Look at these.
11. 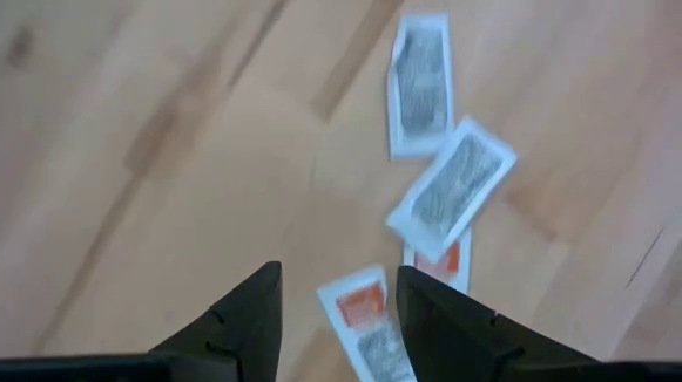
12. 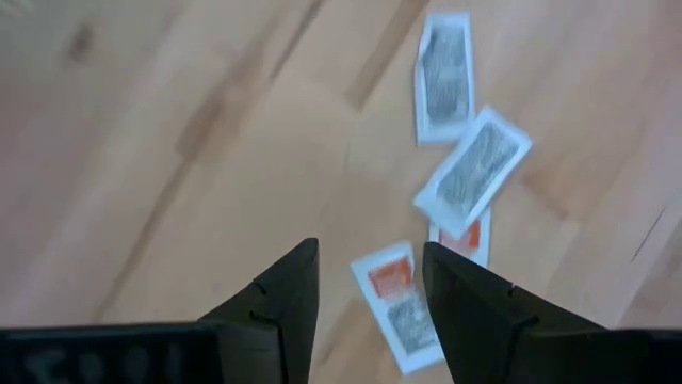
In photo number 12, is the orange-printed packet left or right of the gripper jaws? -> right
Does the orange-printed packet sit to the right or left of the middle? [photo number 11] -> right
